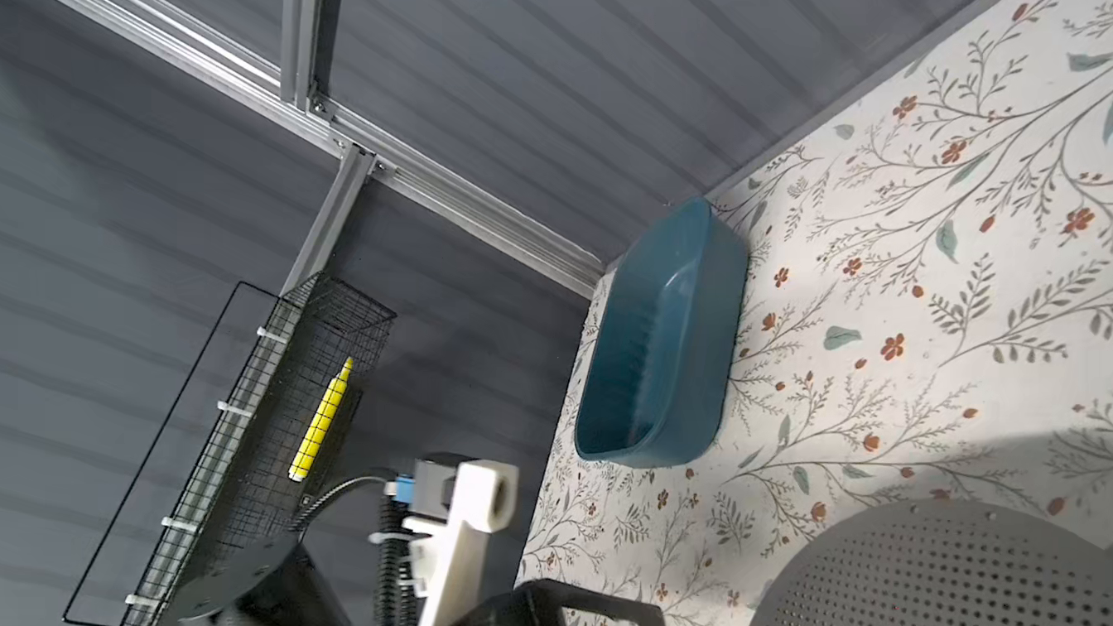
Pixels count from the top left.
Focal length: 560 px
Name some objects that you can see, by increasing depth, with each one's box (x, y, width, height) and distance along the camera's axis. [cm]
- yellow bottle: [288, 357, 66, 125], 54.9 cm
- blue plastic bin: [575, 199, 173, 269], 59.0 cm

